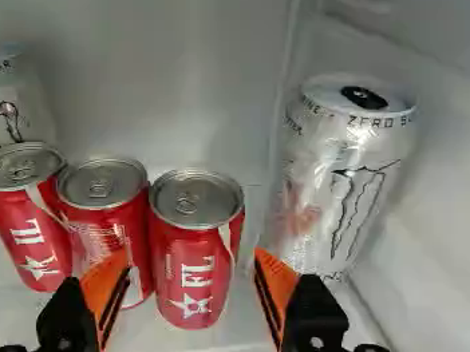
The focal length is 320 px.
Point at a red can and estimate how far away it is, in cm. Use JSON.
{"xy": [196, 244], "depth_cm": 17.0}
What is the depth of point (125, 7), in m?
0.27
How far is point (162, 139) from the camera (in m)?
0.34
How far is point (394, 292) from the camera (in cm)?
21.2
